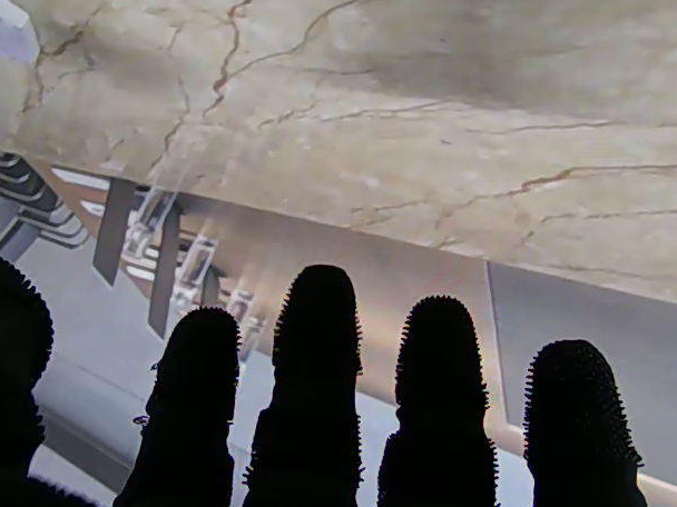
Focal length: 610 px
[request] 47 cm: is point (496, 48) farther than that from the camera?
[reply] Nope
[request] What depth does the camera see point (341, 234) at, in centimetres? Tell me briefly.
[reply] From where the picture was taken, point (341, 234) is about 57.3 cm away.
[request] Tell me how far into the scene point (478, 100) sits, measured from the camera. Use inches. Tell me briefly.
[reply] Seen from the camera, point (478, 100) lies at a depth of 10.6 in.
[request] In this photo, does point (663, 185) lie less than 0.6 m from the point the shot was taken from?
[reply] Yep
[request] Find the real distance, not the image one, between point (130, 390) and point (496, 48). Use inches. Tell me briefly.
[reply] The vector from point (130, 390) to point (496, 48) has a length of 20.8 in.
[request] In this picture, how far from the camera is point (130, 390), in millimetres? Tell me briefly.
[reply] Point (130, 390) lies at roughly 623 mm from the camera.
